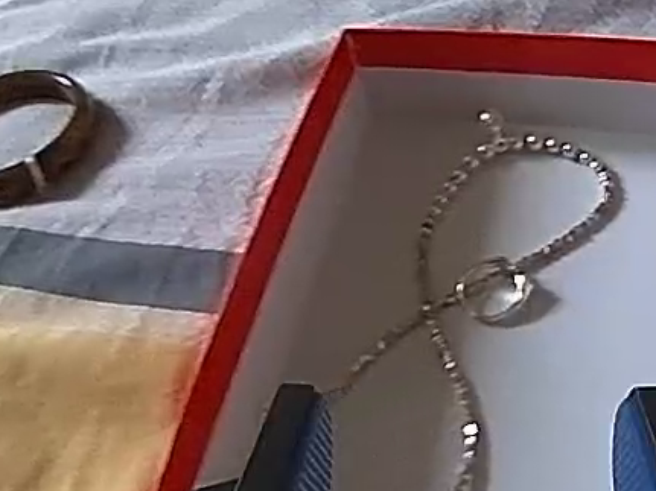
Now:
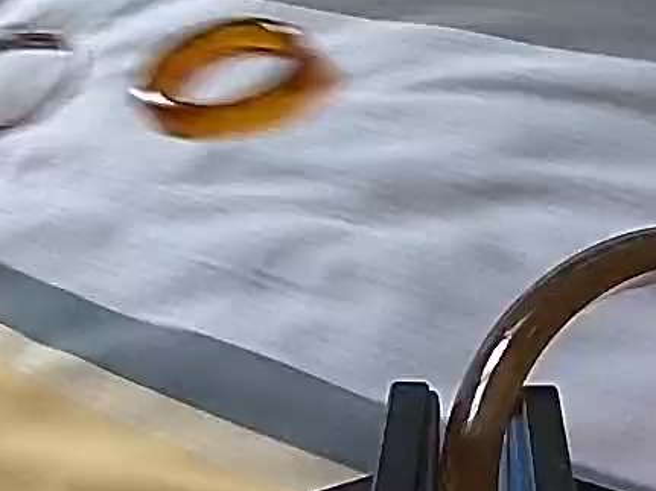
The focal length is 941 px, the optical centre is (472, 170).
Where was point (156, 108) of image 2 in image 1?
out of view
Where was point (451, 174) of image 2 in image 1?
[28, 60]
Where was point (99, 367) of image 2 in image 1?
out of view
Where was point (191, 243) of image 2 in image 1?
out of view
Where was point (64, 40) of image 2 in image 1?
out of view
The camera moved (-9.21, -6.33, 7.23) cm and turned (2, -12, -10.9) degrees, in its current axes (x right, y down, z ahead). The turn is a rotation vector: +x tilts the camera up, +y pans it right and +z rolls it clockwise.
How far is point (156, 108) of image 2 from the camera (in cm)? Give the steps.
In image 1: out of view, so can't triangulate
Estimated depth ≈ 38.0 cm
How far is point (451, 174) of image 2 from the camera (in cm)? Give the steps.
In image 1: (28, 60)
Lens distortion: too large to triangulate
Estimated depth ≈ 33.4 cm
